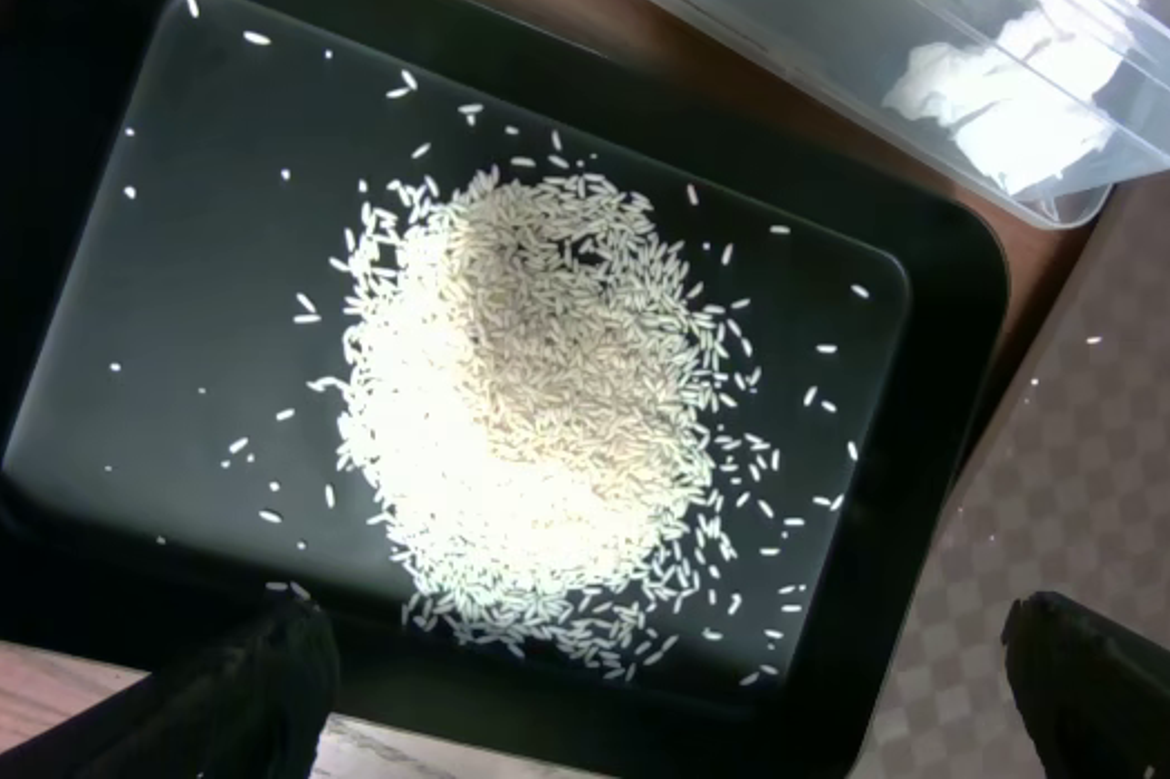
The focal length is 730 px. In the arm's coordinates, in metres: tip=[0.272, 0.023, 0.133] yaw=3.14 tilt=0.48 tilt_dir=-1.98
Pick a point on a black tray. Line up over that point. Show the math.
Black tray: pixel (108, 610)
Spot straight below the gripper: (575, 476)
Offset right in the picture ≈ -0.129 m
Offset up in the picture ≈ -0.033 m
Picture right, in the arm's axes = (cos(yaw), sin(yaw)) = (cos(3.14), sin(3.14)) = (-1.000, 0.002)
Picture up, in the arm's axes = (-sin(yaw), cos(yaw)) = (-0.002, -1.000)
Move = offset right × picture right + offset up × picture up = -0.129 × (-1.000, 0.002) + (-0.033) × (-0.002, -1.000) = (0.129, 0.033) m
Goal = tip + move = (0.272, 0.023) + (0.129, 0.033) = (0.401, 0.056) m
Length of the move = √(0.129² + 0.033²) = 0.133 m
Lined up already (within 0.02 m)? 0.133 ≥ 0.02, so no
